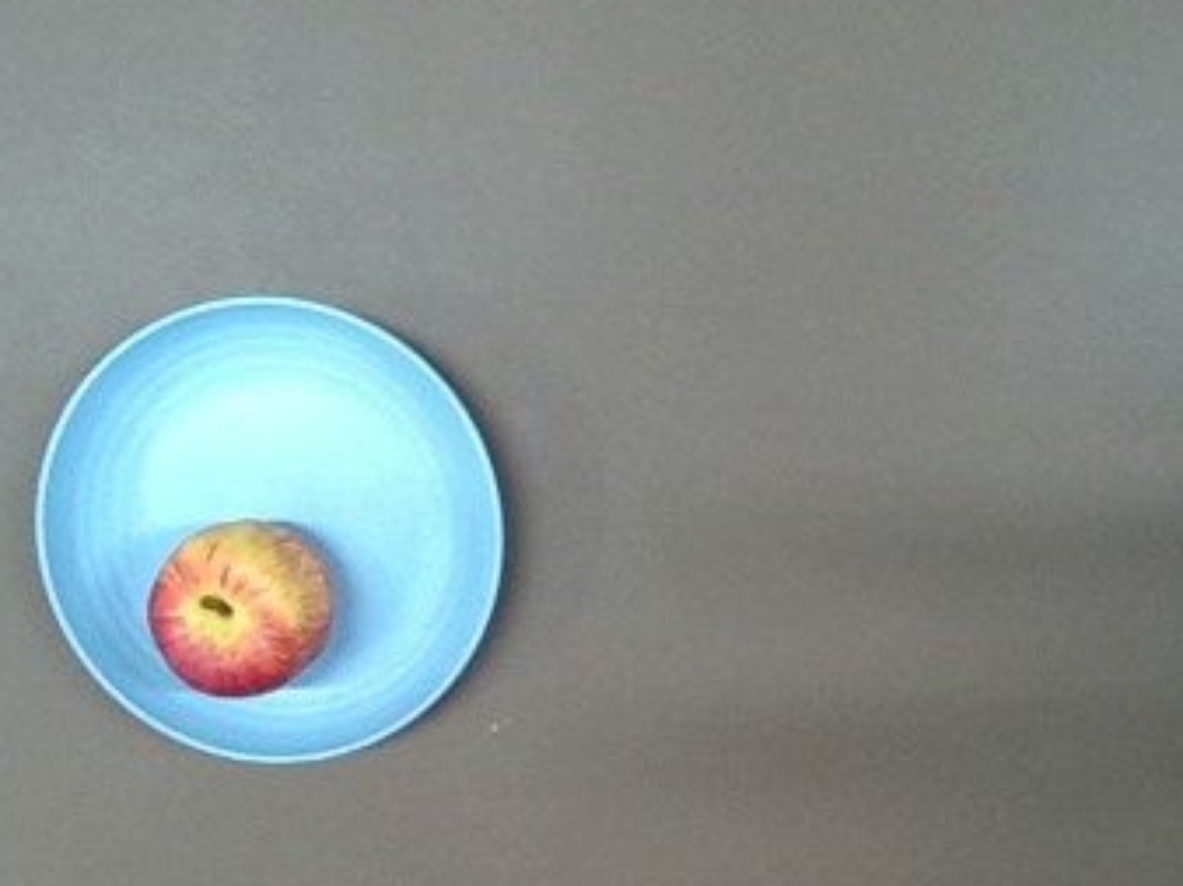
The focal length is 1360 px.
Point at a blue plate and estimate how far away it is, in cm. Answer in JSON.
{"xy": [337, 467], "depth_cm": 58.7}
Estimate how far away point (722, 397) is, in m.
0.59
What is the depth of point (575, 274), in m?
0.58
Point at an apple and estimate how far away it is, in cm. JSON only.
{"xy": [246, 607], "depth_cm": 54.0}
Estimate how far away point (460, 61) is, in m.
0.56
